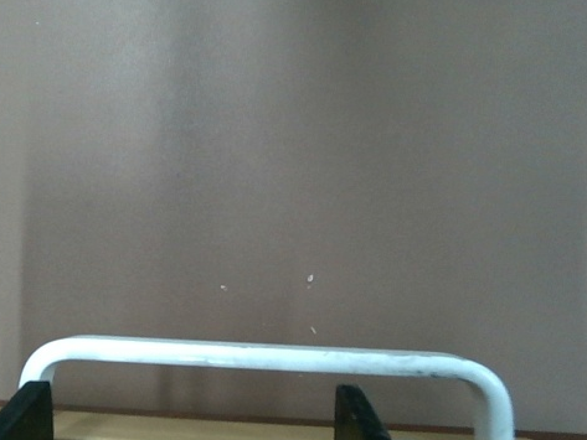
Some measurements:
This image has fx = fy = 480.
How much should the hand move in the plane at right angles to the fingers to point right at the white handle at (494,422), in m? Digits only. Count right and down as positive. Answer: 0.109, 0.010
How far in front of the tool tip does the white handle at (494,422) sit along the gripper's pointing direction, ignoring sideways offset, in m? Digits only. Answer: 0.010
